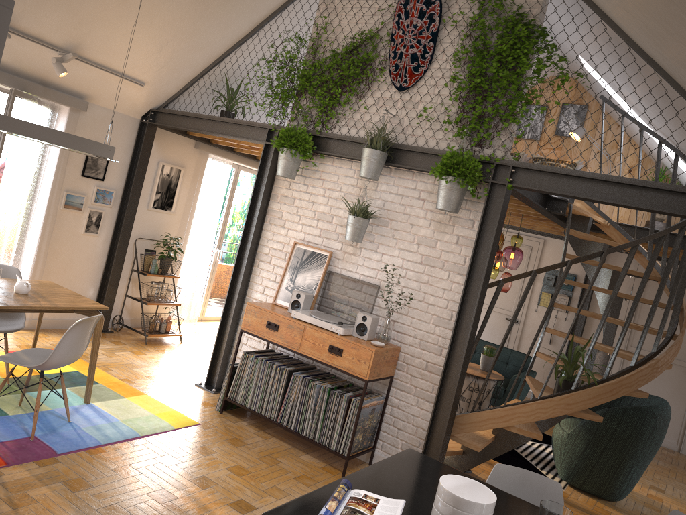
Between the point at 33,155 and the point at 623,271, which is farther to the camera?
the point at 33,155

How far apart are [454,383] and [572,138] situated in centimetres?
566

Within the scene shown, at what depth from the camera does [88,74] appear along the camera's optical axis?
5671 millimetres

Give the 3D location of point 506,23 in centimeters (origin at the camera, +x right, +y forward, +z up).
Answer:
(126, 456, 160)

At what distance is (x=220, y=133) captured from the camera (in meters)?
5.94

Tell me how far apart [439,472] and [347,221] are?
269 cm

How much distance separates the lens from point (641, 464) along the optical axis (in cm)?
508

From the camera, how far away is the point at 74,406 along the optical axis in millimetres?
4340

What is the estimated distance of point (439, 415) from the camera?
4.42m

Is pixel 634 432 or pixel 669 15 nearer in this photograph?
pixel 669 15

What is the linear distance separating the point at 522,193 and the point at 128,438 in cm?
339

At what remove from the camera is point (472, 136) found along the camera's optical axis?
4550mm

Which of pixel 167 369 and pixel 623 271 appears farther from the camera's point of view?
pixel 167 369

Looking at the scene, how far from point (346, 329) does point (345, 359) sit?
24cm

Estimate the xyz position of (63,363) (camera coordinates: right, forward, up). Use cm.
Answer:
(-178, 379, -83)

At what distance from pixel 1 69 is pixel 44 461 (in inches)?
139

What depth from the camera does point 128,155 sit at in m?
6.54

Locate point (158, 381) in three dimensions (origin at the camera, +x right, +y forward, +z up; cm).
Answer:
(-167, 538, -135)

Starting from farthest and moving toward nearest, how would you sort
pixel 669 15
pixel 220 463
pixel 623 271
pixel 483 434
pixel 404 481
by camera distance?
pixel 483 434
pixel 623 271
pixel 220 463
pixel 669 15
pixel 404 481

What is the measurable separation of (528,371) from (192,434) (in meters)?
2.91

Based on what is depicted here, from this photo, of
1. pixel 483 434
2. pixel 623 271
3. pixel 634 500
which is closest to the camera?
pixel 623 271

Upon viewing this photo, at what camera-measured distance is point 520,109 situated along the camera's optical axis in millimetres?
4383

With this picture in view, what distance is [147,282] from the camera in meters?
7.12
